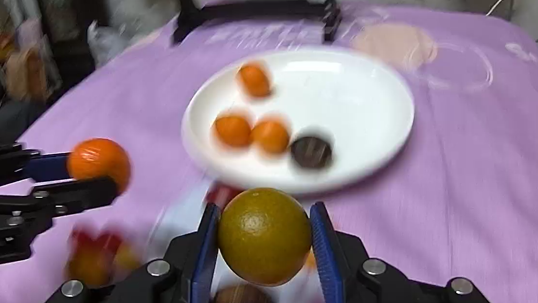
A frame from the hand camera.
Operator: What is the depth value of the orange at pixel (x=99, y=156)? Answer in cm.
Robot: Approximately 16 cm.
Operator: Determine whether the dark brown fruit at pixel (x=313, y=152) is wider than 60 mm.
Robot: no
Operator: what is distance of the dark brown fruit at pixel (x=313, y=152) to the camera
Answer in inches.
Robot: The depth is 11 in.
